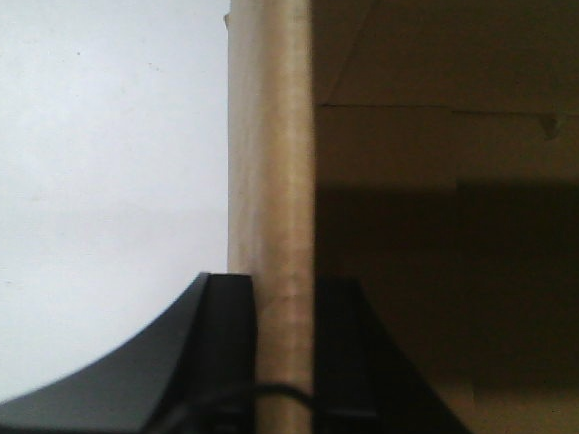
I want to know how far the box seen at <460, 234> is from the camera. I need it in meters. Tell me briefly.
In this image, the depth of the box seen at <460, 234> is roughly 0.349 m.
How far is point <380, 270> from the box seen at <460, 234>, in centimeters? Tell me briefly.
distance from point <380, 270> to the box seen at <460, 234> is roughly 6.4 cm
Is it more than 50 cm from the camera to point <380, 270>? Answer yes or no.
No.
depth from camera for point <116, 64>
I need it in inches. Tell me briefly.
The estimated depth of point <116, 64> from the camera is 16.8 in.
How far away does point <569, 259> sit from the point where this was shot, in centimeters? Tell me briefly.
From the lens, point <569, 259> is about 36.0 cm away.
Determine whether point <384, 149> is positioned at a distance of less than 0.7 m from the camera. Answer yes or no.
Yes.
